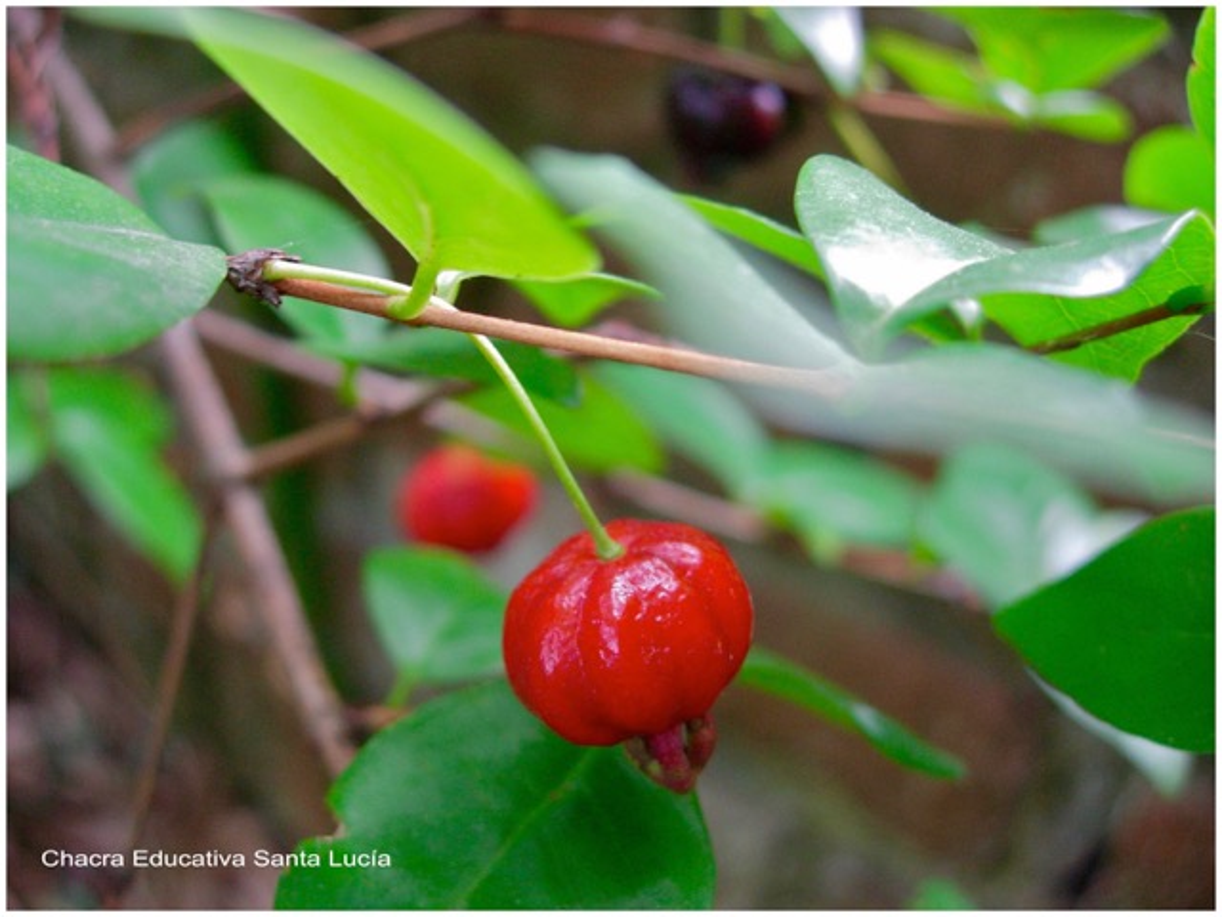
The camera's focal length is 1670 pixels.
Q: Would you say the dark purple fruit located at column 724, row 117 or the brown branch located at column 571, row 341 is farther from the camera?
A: The dark purple fruit.
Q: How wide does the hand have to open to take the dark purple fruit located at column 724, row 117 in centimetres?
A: About 2.0 centimetres.
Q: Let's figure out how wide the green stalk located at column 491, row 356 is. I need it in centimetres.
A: About 0.1 centimetres.
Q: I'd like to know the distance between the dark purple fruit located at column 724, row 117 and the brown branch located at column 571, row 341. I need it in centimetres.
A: About 15.4 centimetres.
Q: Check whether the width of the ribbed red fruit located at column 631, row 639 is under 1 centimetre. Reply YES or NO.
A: NO.
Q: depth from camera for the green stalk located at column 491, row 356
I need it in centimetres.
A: About 14.1 centimetres.
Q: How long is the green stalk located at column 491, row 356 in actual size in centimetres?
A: About 3.6 centimetres.
